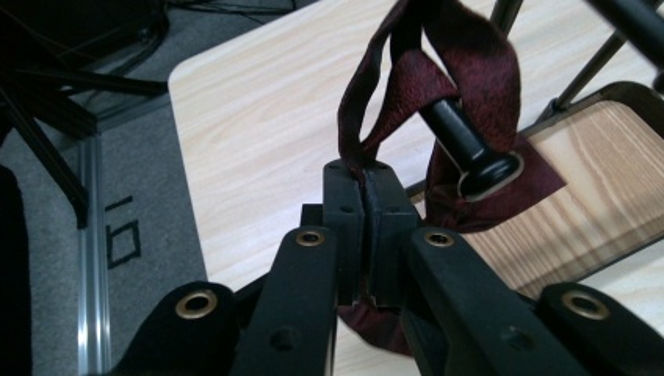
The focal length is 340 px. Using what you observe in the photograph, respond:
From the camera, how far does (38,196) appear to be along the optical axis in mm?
1152

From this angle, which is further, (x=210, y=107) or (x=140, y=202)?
(x=140, y=202)

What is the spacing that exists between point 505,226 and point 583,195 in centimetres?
5.7

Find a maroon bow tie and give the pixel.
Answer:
(439, 86)

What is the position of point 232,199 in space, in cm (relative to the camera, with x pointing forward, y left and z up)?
(29.3, 8.6, -1.0)

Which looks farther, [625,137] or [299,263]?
[625,137]

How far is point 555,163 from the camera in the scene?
0.241 metres

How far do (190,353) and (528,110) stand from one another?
0.296 m

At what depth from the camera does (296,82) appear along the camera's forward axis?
1.069 ft

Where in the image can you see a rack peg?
(470,144)

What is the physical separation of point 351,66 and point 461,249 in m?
0.278

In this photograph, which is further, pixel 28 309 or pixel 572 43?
pixel 28 309

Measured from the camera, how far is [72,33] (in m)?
1.153

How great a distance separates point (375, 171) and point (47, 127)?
1547 mm

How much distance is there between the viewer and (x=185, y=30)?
128.9 cm

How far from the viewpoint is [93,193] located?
1.112m

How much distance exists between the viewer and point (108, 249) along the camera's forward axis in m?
1.024

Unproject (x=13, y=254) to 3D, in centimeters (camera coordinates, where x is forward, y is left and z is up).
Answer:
(101.2, 95.6, -19.9)

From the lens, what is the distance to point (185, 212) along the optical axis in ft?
3.328
